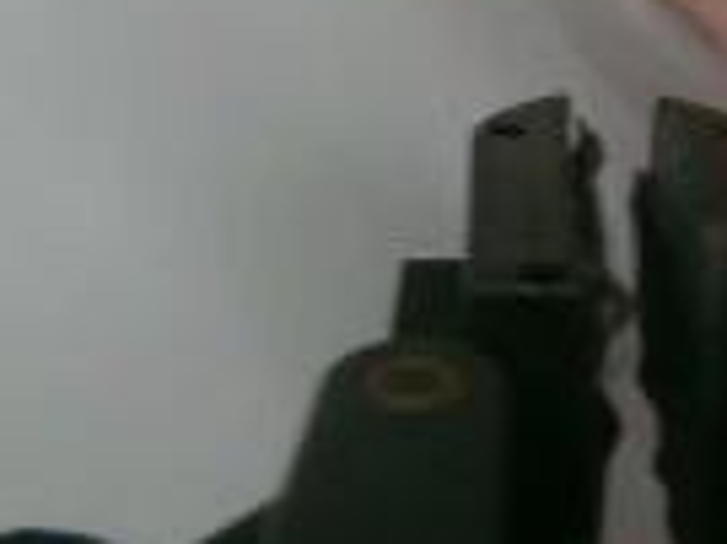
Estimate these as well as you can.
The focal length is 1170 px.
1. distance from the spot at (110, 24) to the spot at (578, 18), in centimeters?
approx. 5.5 centimeters
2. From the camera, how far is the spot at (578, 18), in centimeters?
approx. 13.5 centimeters
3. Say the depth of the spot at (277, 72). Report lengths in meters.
approx. 0.137 meters
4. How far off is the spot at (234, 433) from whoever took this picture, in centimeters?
approx. 13.6 centimeters
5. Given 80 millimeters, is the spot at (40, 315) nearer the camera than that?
no
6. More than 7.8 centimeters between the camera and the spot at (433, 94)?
yes
